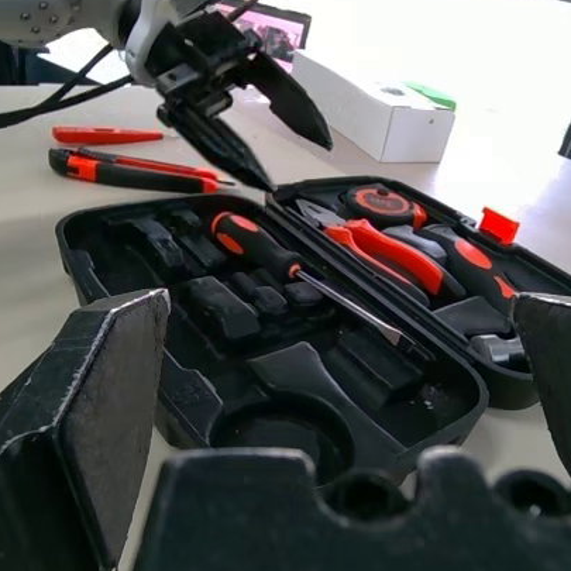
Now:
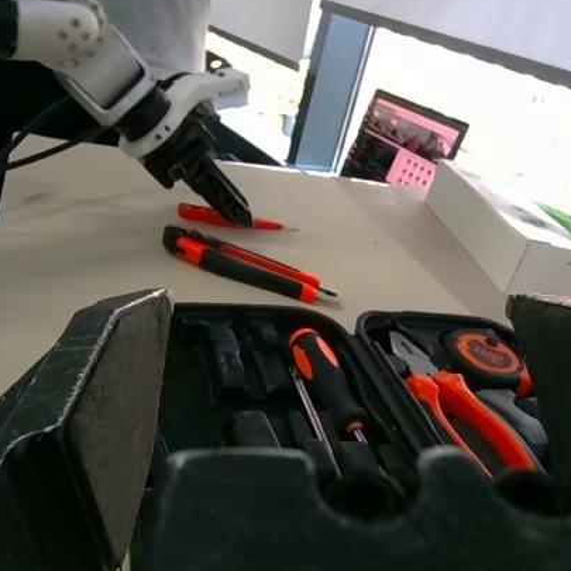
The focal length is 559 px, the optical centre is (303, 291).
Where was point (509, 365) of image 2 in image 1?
[402, 207]
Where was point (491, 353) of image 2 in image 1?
[384, 200]
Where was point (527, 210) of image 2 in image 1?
[385, 84]
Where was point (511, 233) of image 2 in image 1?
[375, 103]
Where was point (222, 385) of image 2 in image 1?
[165, 266]
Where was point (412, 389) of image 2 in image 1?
[330, 237]
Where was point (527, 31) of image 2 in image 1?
out of view
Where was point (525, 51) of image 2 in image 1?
out of view
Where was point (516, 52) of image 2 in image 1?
out of view
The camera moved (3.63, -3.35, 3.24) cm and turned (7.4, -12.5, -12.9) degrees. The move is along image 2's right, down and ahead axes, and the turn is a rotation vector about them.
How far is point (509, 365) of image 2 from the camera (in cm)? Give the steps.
Same point in image 1: (402, 207)
Lens distortion: small
Without the rotation = (402, 207) rotated by (-7.4, 12.5, 12.9) degrees = (542, 316)
Parallax in y = 316 - 365 = -49 px
Pixels from centre = 316 - 291 = 25 px
Depth = (focal length * move down - pixels from centre * move ahead) / parallax = (559 * (-3.35) - 25 * 3.24) / (-49) = (-1872.65 - 81) / (-49) = -1953.65 / (-49) = 39.9 cm
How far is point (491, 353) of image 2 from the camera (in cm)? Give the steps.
Same point in image 1: (384, 200)
Lens distortion: small
Without the rotation = (384, 200) rotated by (-7.4, 12.5, 12.9) degrees = (524, 305)
Parallax in y = 305 - 353 = -48 px
Pixels from centre = 305 - 291 = 14 px
Depth = (focal length * move down - pixels from centre * move ahead) / parallax = (559 * (-3.35) - 14 * 3.24) / (-48) = (-1872.65 - 45.36) / (-48) = -1918.01 / (-48) = 40.0 cm
